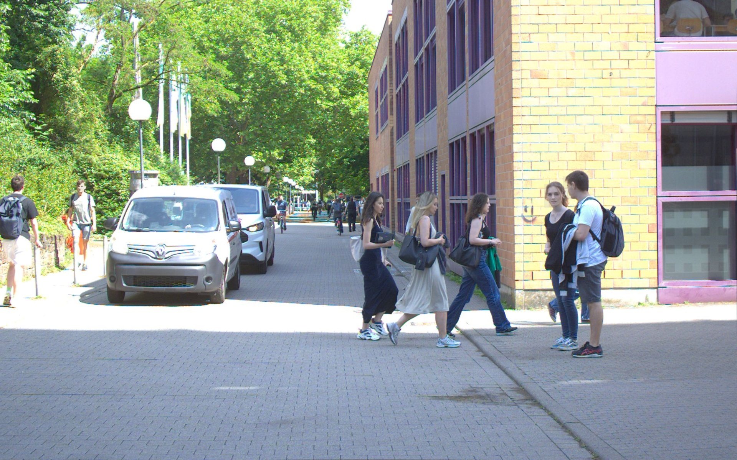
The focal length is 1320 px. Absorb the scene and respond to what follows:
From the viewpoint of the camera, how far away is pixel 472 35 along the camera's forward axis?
27926 millimetres

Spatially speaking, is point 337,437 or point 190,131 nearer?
point 337,437

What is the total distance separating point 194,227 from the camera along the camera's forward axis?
21545 mm

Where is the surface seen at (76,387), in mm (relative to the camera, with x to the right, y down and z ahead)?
(-2370, 1325, 10782)

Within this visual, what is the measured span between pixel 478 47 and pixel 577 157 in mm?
8340

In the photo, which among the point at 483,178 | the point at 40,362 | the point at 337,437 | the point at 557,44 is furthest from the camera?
the point at 483,178

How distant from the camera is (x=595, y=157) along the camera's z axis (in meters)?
18.2

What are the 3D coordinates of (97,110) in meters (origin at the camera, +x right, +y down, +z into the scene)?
(-10.22, -4.32, 50.00)

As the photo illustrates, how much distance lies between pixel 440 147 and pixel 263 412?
81.5 feet

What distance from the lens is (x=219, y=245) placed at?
1949 centimetres

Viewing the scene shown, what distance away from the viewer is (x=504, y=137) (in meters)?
20.0

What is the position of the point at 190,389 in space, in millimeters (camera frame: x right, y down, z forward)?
(-1435, 1331, 10724)

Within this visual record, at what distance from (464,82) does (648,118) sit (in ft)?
32.9

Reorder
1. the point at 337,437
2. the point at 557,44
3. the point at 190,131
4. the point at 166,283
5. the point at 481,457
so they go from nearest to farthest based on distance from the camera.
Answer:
the point at 481,457
the point at 337,437
the point at 557,44
the point at 166,283
the point at 190,131

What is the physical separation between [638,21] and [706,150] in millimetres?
10667

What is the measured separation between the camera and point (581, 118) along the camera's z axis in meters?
18.1

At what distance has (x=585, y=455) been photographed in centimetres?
813

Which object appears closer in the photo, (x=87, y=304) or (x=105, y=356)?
(x=105, y=356)

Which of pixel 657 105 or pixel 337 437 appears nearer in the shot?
pixel 337 437

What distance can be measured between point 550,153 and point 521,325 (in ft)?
12.9

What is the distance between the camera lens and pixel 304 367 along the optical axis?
40.7 feet

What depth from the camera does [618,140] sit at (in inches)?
716

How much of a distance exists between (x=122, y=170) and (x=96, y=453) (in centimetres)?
4288
